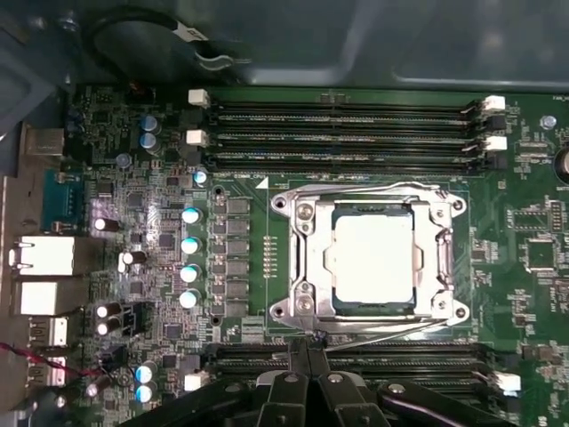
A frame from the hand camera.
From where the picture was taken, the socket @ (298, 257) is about 7 inches away.
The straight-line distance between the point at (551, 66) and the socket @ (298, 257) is 6 inches.
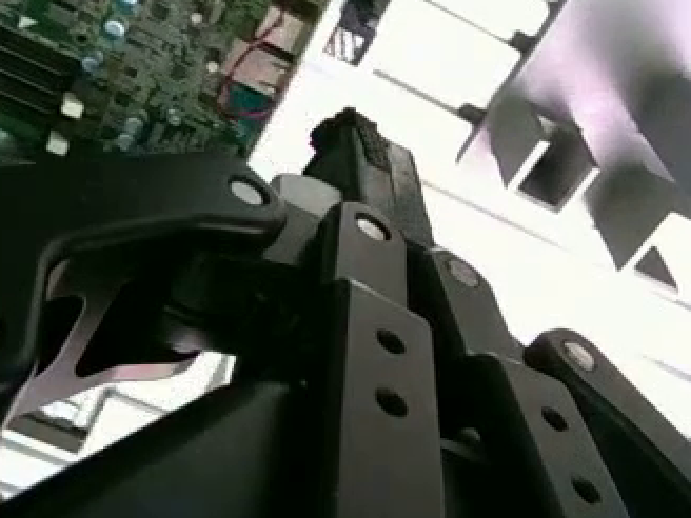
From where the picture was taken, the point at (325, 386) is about 3 inches away.
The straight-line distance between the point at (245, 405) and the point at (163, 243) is 1 inch.
